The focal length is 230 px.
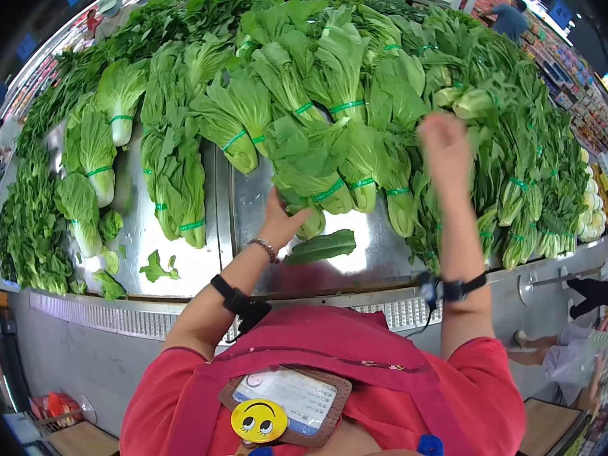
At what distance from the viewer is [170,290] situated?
526mm

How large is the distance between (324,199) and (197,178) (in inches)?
10.33

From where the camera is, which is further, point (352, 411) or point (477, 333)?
point (477, 333)

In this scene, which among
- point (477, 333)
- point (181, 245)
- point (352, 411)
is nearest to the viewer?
point (352, 411)

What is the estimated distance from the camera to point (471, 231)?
0.272m

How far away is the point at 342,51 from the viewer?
1.271 ft

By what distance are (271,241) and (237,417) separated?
0.288 metres

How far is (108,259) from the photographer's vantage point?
0.529 m

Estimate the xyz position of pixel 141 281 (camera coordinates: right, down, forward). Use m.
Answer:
(-0.463, 0.142, 0.534)

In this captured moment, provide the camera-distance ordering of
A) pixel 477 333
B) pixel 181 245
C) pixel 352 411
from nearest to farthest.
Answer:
pixel 352 411, pixel 477 333, pixel 181 245

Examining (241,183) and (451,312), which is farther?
(241,183)

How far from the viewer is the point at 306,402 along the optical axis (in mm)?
151

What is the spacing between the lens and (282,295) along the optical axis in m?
0.535

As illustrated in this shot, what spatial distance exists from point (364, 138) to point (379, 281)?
0.338 m

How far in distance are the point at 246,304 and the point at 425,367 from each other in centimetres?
28.2

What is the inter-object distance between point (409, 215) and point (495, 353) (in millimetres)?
343

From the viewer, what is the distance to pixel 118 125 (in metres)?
0.465

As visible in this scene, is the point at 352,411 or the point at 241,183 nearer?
the point at 352,411

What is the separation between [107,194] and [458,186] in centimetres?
80.5

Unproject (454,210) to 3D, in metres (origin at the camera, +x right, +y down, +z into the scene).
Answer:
(0.204, -0.027, 0.270)

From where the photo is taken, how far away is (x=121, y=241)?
0.536m

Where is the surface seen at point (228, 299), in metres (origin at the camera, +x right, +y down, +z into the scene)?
(-0.120, 0.111, 0.345)

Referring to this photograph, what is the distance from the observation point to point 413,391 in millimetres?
161
